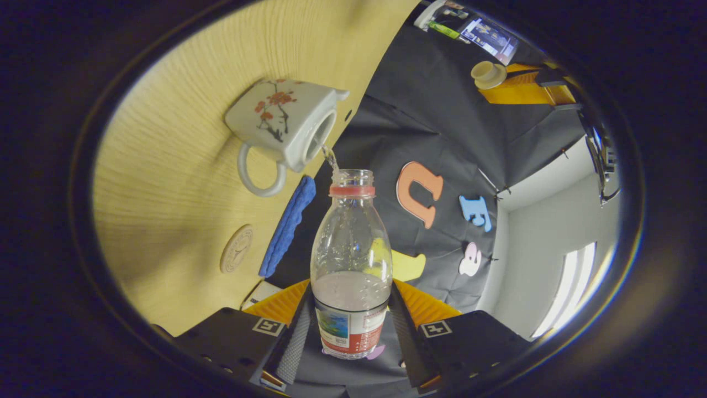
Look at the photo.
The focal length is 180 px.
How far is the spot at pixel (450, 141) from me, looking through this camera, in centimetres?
It's roughly 100.2 cm from the lens.
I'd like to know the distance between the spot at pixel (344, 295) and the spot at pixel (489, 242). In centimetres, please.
Looks like 140.9 cm.
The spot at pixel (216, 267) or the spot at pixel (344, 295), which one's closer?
The spot at pixel (344, 295) is the nearer one.
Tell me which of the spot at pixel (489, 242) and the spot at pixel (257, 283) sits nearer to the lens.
It's the spot at pixel (257, 283).
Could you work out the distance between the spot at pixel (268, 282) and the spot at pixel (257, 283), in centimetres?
Straight line: 12.1 cm.
